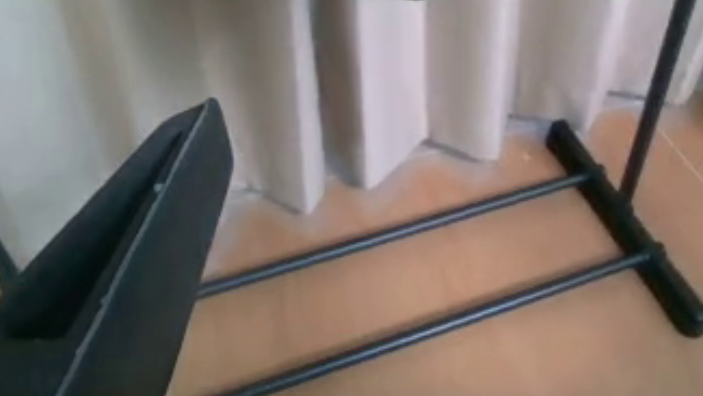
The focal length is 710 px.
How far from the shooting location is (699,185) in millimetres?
1074

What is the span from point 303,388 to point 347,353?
0.067 meters

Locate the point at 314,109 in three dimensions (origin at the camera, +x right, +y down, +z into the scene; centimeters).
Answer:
(-4.5, -11.7, 93.1)

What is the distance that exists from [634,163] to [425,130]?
0.331m

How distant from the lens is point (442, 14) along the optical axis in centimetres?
93.2

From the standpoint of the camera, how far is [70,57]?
2.769 feet

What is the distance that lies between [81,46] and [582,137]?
0.772 meters

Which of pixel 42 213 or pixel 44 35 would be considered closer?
pixel 44 35

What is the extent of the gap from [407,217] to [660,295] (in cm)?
38.1

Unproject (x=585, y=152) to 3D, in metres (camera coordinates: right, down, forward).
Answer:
(0.376, -0.073, 1.095)

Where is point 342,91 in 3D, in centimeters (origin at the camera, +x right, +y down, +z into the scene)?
(-0.9, -14.1, 93.4)

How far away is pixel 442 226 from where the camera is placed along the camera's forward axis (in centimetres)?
105.4

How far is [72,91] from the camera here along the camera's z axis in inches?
34.60

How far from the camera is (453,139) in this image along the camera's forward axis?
3.595ft

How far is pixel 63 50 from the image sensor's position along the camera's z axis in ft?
2.750

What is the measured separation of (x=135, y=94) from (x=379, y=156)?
0.359 meters

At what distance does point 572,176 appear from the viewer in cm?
107.3

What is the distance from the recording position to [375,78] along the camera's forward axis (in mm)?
922

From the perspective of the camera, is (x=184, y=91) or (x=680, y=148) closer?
(x=184, y=91)

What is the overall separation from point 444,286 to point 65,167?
1.708 ft

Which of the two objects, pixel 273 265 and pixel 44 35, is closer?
pixel 44 35
